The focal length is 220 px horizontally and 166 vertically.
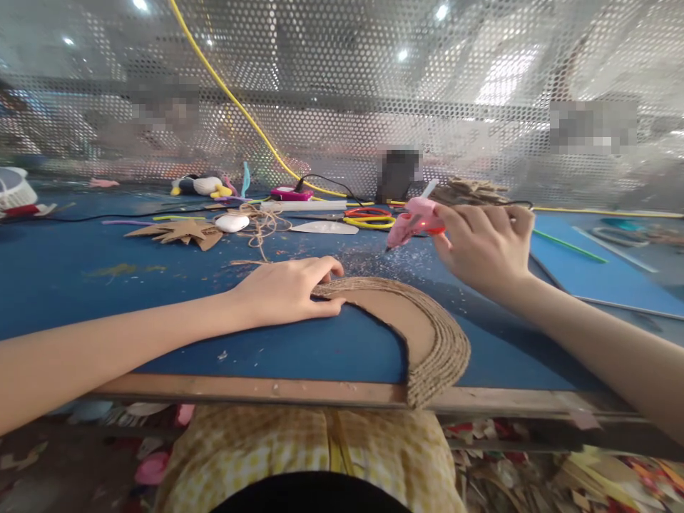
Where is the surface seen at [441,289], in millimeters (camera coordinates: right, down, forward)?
(132, 60, 325)

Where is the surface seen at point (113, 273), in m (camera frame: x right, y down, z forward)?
(-0.309, 0.030, 0.267)

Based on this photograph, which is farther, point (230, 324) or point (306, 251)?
point (306, 251)

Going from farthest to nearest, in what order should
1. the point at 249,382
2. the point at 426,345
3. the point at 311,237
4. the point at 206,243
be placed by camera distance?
the point at 311,237, the point at 206,243, the point at 426,345, the point at 249,382

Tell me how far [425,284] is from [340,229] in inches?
8.03

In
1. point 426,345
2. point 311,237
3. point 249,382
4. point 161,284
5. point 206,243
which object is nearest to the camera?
point 249,382

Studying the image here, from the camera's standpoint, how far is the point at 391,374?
8.30 inches

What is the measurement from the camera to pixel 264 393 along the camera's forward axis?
0.592ft

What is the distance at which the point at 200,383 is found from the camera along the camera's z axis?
7.05 inches

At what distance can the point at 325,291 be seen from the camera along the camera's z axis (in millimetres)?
279

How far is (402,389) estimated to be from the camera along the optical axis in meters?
0.204

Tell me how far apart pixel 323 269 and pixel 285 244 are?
168 millimetres

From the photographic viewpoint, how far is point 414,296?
297 mm

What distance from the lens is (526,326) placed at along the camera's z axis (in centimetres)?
28.2

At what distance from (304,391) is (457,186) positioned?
54.3 centimetres

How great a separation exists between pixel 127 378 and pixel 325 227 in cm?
37.7

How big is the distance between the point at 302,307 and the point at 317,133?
21.06 inches

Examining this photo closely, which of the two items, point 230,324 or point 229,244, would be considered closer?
point 230,324

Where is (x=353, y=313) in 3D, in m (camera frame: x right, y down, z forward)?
(0.012, 0.087, 0.263)

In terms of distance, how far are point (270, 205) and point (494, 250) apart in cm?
40.3

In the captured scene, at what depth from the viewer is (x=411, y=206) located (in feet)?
0.956

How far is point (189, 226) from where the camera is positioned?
35.5cm
